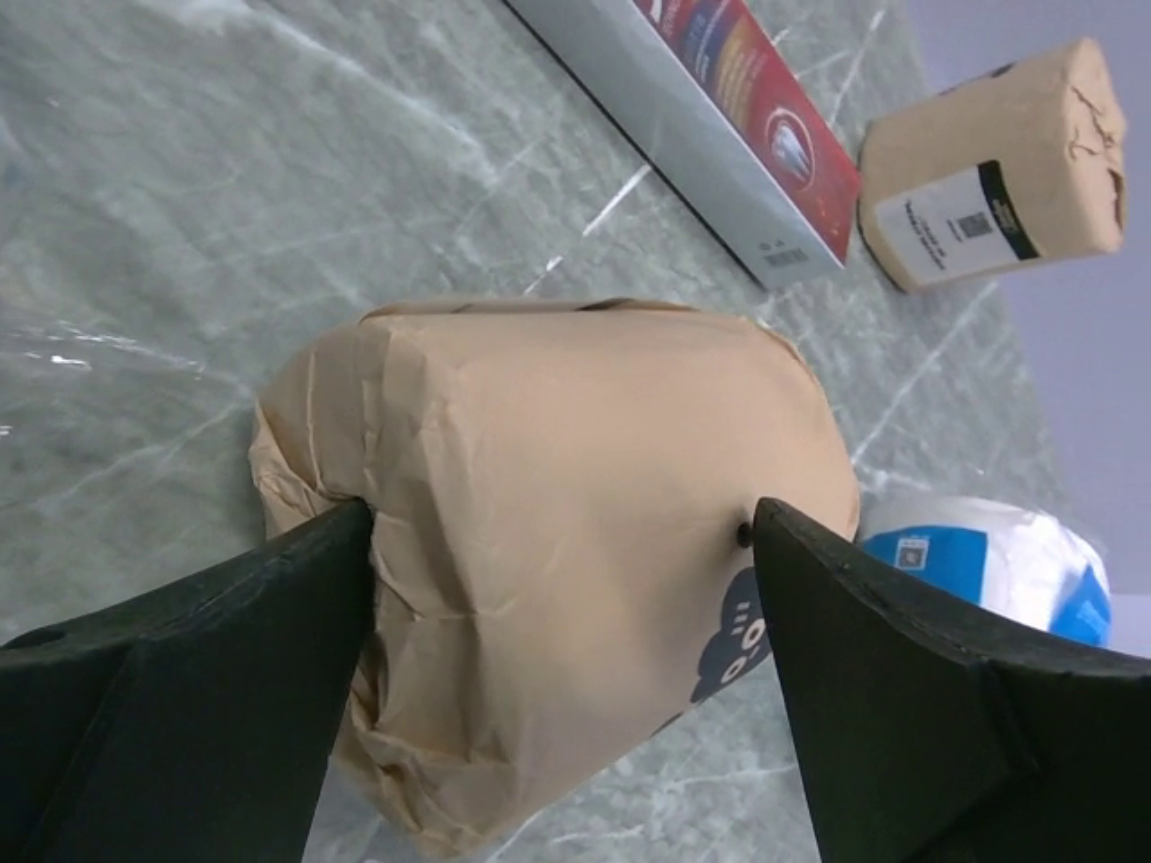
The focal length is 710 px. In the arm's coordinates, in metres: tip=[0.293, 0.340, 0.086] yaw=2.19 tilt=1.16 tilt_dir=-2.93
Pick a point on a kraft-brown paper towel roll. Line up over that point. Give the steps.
Kraft-brown paper towel roll: pixel (997, 175)
Where the gripper would land: (563, 515)
Offset right in the picture ≈ 0.280 m
Offset up in the picture ≈ 0.169 m
Picture right, in the arm's axes = (cos(yaw), sin(yaw)) = (cos(2.19), sin(2.19)) = (-0.580, 0.814)
Picture up, in the arm's axes = (-sin(yaw), cos(yaw)) = (-0.814, -0.580)
Move = offset right × picture right + offset up × picture up = 0.280 × (-0.580, 0.814) + 0.169 × (-0.814, -0.580) = (-0.300, 0.130) m
New position = tip + move = (0.293, 0.340) + (-0.300, 0.130) = (-0.007, 0.470) m
Distance to move = √((-0.300)² + 0.130²) = 0.327 m
Already lined up (within 0.02 m)? 0.327 ≥ 0.02, so no
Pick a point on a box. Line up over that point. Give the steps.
Box: pixel (689, 76)
Where the gripper would land: (563, 515)
Offset right in the picture ≈ 0.085 m
Offset up in the picture ≈ 0.153 m
Picture right, in the arm's axes = (cos(yaw), sin(yaw)) = (cos(2.19), sin(2.19)) = (-0.580, 0.814)
Picture up, in the arm's axes = (-sin(yaw), cos(yaw)) = (-0.814, -0.580)
Move = offset right × picture right + offset up × picture up = 0.085 × (-0.580, 0.814) + 0.153 × (-0.814, -0.580) = (-0.174, -0.020) m
New position = tip + move = (0.293, 0.340) + (-0.174, -0.020) = (0.119, 0.320) m
Distance to move = √((-0.174)² + (-0.020)²) = 0.175 m
Already lined up (within 0.02 m)? 0.175 ≥ 0.02, so no
